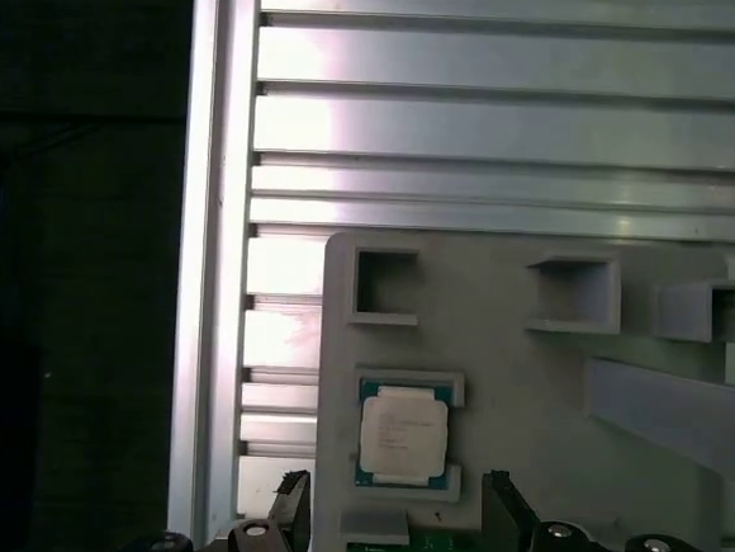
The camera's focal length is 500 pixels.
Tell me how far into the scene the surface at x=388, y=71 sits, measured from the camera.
283 mm
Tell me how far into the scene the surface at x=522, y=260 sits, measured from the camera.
270 mm
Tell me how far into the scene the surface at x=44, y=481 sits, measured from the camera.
1080 mm
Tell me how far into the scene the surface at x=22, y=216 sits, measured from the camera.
1120 mm
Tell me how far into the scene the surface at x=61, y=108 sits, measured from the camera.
1133 mm
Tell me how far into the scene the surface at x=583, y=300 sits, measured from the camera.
256 mm
